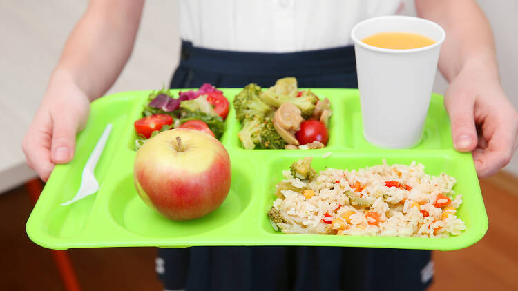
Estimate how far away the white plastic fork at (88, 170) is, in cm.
91.5
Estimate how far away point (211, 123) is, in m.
0.975
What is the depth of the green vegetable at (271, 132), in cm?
94.6
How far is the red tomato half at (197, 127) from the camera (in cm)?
95.9
